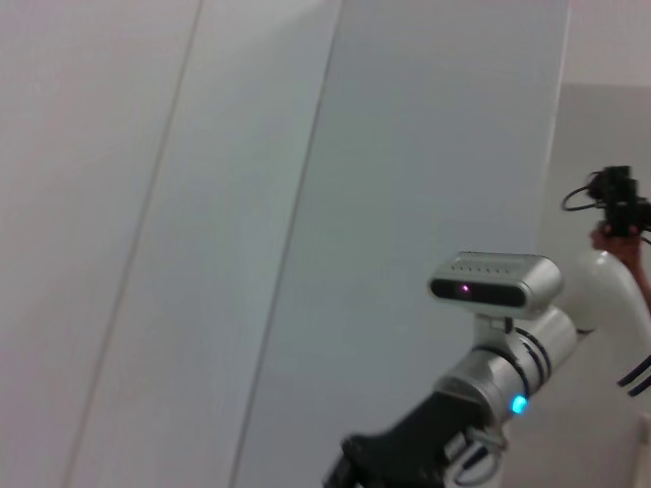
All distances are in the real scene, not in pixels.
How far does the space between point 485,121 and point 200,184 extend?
50.0 cm

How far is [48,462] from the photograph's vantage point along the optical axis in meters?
0.574

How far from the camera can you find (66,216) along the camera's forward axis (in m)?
0.569

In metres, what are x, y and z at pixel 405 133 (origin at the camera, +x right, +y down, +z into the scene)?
(0.145, -0.189, 1.038)

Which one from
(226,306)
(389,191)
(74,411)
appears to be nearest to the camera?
(74,411)

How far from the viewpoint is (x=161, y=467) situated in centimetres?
74.9

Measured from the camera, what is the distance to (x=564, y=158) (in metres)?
2.020

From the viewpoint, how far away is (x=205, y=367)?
0.825 metres

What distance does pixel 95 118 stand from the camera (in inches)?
23.31

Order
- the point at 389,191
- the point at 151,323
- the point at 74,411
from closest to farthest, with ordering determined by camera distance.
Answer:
the point at 74,411 → the point at 151,323 → the point at 389,191

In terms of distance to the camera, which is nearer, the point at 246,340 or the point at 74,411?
the point at 74,411

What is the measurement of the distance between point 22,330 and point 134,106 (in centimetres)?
25.2

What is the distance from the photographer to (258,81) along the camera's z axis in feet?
2.919

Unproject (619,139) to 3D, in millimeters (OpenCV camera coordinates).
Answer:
(958, -341, 1993)

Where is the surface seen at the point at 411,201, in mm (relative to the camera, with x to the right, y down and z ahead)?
(150, -73, 1003)

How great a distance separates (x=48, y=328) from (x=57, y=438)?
0.354 feet

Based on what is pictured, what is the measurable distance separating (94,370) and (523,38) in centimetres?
84.4

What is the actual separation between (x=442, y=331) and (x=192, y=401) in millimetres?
383

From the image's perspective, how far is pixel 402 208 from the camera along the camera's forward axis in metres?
1.004

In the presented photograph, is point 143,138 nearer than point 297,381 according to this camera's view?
Yes

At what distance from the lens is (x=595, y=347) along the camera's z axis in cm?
188.3

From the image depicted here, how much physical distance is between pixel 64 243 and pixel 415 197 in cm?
58.8

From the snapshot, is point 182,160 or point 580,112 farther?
point 580,112
